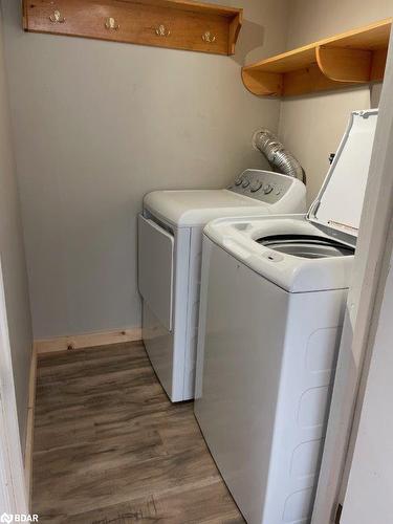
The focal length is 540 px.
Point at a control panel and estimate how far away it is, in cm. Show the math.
Position in the image: (262, 184)
Endpoints: (231, 184), (290, 186)
Size in pixels = √((290 − 231)² + (186 − 184)²) = 59 px
Real size ≈ 32.0 cm
Depth = focal length × real size / size in pixels = 540 × 32.0 / 59 = 292.9 cm
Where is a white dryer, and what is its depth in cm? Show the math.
Position in the image: (184, 262)
Endpoints: (149, 356), (247, 170)
Size in pixels = √((247 − 149)² + (356 − 170)²) = 210 px
Real size ≈ 104.7 cm
Depth = focal length × real size / size in pixels = 540 × 104.7 / 210 = 269.2 cm
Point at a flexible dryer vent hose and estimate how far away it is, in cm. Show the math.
Position in the image: (278, 154)
Endpoints: (256, 132), (304, 181)
Size in pixels = √((304 − 256)² + (181 − 132)²) = 69 px
Real size ≈ 39.0 cm
Depth = focal length × real size / size in pixels = 540 × 39.0 / 69 = 305.2 cm
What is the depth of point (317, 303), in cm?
185.8
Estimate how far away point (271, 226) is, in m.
2.354
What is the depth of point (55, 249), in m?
3.008
